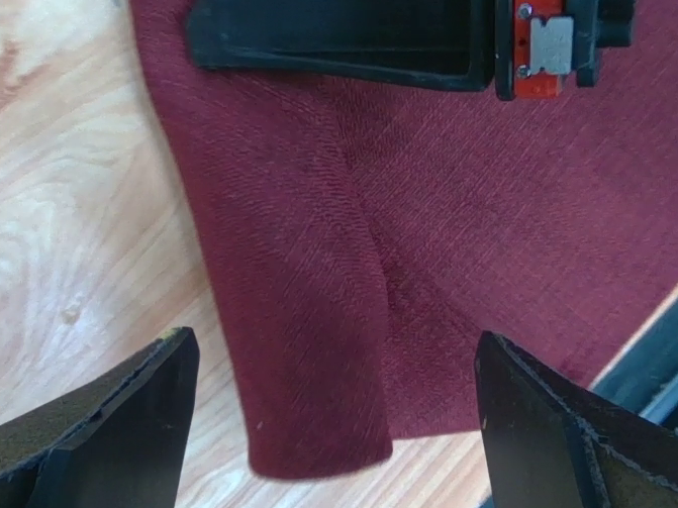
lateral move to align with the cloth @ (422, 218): 2.7 cm right
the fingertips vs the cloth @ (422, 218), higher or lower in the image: lower
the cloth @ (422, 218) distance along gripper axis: 6.6 cm
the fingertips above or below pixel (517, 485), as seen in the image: above
